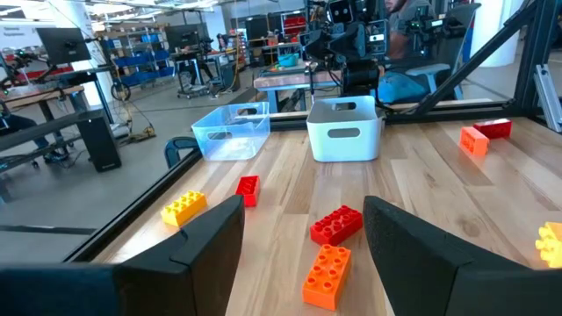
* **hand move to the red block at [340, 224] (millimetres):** right: 57 / down: 130 / forward: 195
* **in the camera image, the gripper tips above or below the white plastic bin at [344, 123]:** below
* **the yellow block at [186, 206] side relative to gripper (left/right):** left
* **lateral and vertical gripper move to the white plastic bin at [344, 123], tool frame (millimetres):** right: 97 / down: 54
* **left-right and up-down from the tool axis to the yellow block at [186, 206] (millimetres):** left: 157 / down: 156
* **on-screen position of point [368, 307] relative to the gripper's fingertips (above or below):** below
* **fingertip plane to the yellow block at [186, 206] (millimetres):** 282
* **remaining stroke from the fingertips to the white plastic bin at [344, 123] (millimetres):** 401
